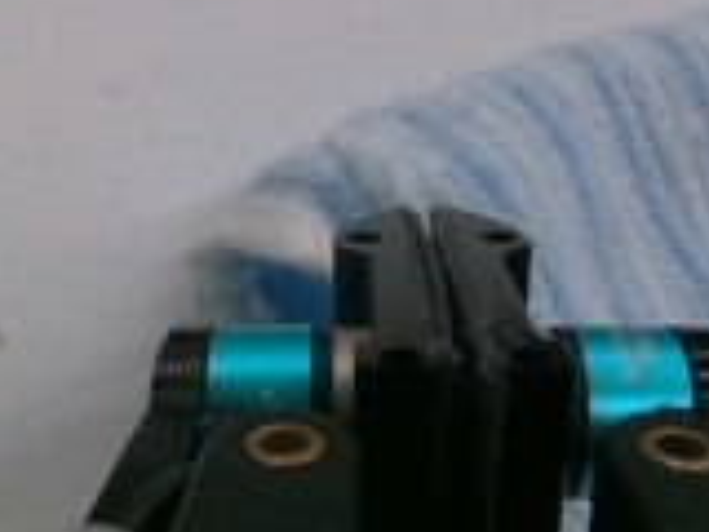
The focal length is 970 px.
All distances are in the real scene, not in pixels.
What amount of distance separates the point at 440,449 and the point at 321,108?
84mm

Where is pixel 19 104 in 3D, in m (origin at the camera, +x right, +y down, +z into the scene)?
(-0.048, -0.023, 0.135)

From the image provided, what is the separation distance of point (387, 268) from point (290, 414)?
0.076 ft

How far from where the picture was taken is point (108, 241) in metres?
0.127

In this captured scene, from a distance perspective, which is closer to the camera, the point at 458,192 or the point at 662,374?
the point at 662,374

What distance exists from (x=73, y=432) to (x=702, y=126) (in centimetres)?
11.6

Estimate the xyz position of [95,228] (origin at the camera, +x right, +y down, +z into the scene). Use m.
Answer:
(-0.035, -0.005, 0.128)

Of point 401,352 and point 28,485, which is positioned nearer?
point 401,352

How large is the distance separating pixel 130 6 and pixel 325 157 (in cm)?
4.9

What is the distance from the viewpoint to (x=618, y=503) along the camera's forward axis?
69 millimetres

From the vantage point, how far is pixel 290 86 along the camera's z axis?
0.154m

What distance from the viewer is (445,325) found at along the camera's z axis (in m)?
0.089

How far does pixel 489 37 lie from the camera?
6.96 inches

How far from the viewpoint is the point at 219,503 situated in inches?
2.55

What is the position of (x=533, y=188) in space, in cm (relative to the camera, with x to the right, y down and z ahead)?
(2.7, -1.2, 14.5)

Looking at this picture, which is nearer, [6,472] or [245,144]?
[6,472]

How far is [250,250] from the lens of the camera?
0.115 m

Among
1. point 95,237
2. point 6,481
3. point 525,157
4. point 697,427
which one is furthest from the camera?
point 525,157

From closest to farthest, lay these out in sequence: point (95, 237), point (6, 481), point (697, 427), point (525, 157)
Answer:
point (697, 427) → point (6, 481) → point (95, 237) → point (525, 157)

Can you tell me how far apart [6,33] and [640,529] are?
0.383 ft

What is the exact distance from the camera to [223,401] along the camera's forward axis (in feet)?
0.269

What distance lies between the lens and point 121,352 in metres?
0.119
